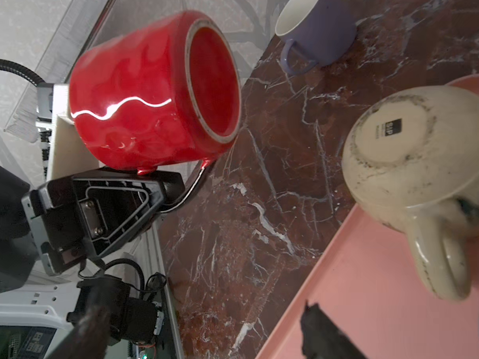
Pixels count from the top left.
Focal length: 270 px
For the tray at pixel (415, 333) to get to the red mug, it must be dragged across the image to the left.
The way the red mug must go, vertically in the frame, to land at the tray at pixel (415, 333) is down.
